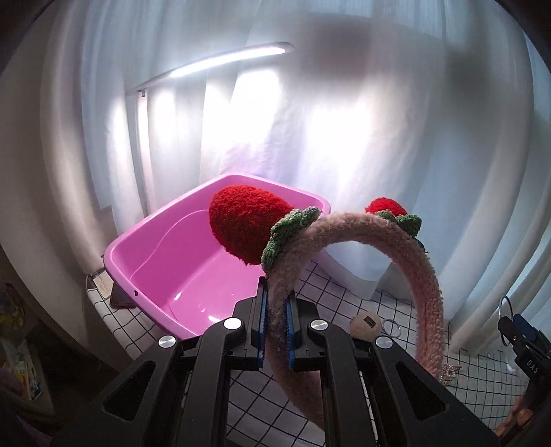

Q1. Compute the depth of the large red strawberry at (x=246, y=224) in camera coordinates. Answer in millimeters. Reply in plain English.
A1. Roughly 111 mm from the viewpoint.

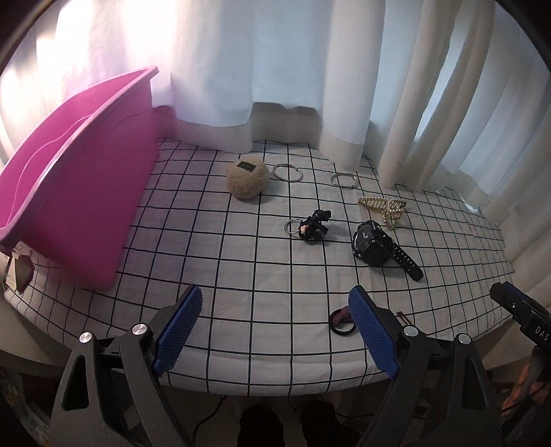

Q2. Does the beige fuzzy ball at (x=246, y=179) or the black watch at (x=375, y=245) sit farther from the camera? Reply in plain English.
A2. My answer is the beige fuzzy ball.

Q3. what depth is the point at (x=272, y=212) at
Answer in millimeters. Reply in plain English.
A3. Depth: 323 mm.

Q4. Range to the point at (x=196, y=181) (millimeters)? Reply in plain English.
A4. About 342 mm from the camera.

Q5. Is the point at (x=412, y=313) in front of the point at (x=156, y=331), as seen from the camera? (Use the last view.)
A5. no

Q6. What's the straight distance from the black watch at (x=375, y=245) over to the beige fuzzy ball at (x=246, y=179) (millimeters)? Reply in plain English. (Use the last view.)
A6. That's roughly 203 mm.

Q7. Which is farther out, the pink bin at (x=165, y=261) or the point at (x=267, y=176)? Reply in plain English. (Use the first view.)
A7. the point at (x=267, y=176)

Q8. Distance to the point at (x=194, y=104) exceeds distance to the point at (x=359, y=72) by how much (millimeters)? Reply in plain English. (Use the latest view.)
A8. Close to 68 mm.

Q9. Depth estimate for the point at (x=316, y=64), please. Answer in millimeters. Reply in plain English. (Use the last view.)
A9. Somewhere near 291 mm.

